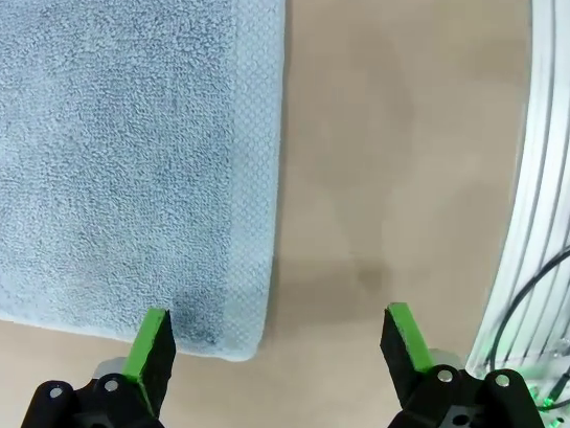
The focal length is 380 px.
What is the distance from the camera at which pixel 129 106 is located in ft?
0.41

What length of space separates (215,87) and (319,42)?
4.0 centimetres

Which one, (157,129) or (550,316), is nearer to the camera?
(157,129)

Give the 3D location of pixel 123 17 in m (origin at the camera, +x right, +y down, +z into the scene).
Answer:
(-0.058, -0.071, 0.116)

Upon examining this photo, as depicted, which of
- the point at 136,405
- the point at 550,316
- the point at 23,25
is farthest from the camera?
the point at 550,316

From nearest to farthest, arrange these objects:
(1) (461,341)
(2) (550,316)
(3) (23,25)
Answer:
1. (3) (23,25)
2. (1) (461,341)
3. (2) (550,316)

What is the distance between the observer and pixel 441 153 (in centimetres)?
13.9

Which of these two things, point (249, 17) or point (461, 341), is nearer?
point (249, 17)

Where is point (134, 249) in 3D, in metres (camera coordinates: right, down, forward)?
(-0.060, 0.014, 0.144)

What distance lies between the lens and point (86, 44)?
0.12 metres

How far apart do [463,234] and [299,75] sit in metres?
0.10

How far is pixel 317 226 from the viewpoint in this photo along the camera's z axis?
14.5 centimetres

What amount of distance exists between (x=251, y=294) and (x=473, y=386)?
0.303 ft

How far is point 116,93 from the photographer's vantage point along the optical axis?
0.408 ft

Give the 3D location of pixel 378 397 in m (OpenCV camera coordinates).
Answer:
(0.048, 0.095, 0.177)

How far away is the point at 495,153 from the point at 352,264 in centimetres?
7.6

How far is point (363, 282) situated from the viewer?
6.06 inches

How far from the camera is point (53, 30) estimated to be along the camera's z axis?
11.4cm

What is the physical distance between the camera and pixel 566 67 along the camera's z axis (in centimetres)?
25.7

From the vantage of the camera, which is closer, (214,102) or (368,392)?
(214,102)

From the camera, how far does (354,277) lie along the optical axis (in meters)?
0.15

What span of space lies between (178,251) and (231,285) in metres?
0.03

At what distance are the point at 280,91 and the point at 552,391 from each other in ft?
1.49
